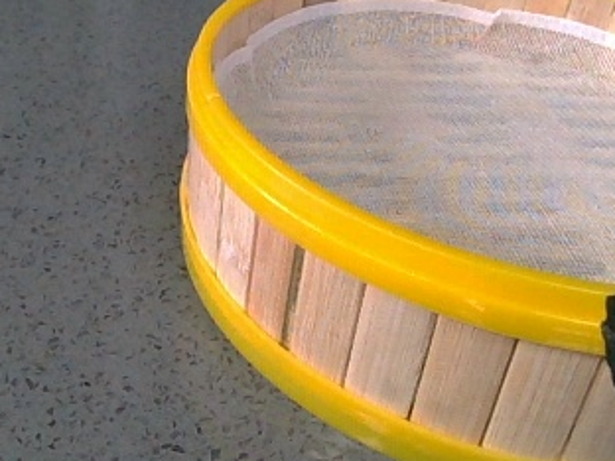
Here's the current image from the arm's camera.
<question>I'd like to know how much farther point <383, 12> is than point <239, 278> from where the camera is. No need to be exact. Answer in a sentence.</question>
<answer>The range offset of point <383, 12> beyond point <239, 278> is 12 centimetres.</answer>
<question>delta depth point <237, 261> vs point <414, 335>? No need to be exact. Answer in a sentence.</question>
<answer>Measured from the camera, point <237, 261> sits behind point <414, 335> by 3 centimetres.</answer>
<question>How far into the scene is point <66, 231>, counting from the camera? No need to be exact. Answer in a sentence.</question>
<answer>From where the picture was taken, point <66, 231> is about 27 centimetres away.</answer>
